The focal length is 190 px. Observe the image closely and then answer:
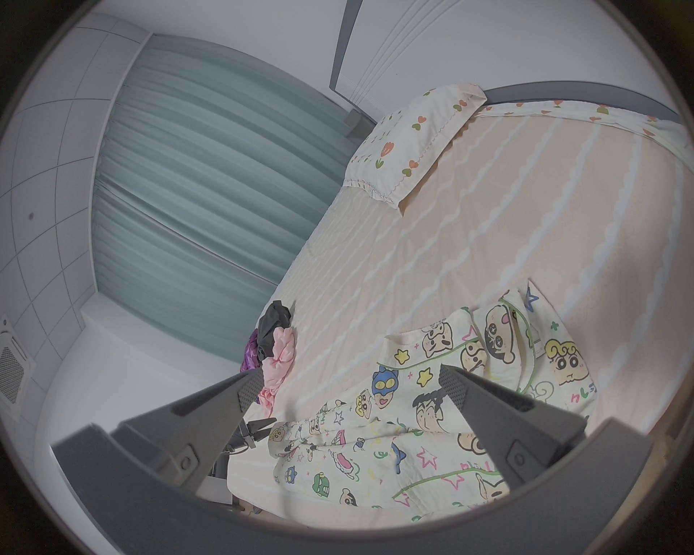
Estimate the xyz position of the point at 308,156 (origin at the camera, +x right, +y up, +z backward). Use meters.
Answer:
(-0.306, 0.959, -1.309)

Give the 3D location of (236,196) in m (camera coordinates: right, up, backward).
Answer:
(-0.917, 0.686, -1.350)

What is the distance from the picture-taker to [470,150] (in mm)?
301

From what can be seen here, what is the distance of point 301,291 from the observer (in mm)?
854

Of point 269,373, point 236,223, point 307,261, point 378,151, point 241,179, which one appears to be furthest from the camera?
point 236,223

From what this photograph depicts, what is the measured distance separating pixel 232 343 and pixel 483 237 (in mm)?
2817

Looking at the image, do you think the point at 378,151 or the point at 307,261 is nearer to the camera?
the point at 378,151

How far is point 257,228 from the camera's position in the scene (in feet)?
5.038

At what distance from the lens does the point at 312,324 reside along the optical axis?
57.7 cm

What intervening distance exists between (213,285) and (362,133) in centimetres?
199.8

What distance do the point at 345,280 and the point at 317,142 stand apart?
1325 mm

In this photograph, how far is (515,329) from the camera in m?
0.124

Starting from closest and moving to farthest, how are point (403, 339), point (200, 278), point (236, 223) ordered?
point (403, 339) < point (236, 223) < point (200, 278)

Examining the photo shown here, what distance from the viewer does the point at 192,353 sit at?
2.072 m

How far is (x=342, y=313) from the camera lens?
450 millimetres

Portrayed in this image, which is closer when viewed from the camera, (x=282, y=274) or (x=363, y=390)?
(x=363, y=390)

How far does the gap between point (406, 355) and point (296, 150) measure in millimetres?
1580

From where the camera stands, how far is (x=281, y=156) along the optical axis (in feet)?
4.156

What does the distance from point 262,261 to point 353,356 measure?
162.9cm

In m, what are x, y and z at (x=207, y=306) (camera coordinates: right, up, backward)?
(-1.616, -0.326, -1.857)

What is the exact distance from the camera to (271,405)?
1.779ft

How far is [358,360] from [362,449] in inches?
6.13

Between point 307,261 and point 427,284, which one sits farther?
point 307,261
